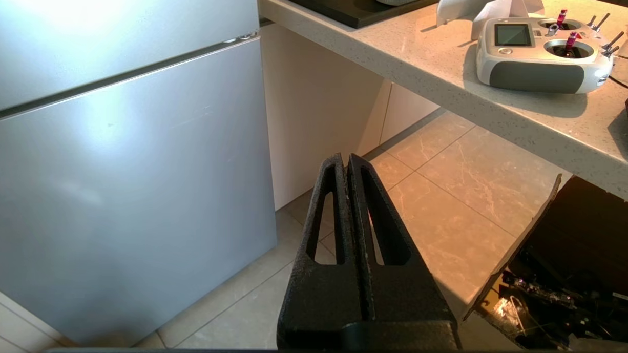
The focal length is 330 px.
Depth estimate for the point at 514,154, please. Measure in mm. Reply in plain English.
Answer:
From the lens, the point at 514,154 is about 1624 millimeters away.
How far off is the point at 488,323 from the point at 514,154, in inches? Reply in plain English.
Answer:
The Euclidean distance from the point at 514,154 to the point at 488,323 measures 36.9 inches.
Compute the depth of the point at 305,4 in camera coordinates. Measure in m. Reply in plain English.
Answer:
The distance from the camera to the point at 305,4 is 0.640 meters.
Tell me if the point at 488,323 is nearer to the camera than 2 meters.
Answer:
yes
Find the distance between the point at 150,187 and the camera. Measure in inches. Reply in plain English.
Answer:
The distance from the camera to the point at 150,187 is 27.9 inches.
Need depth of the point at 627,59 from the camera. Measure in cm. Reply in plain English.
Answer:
The point at 627,59 sits 52.2 centimeters from the camera.
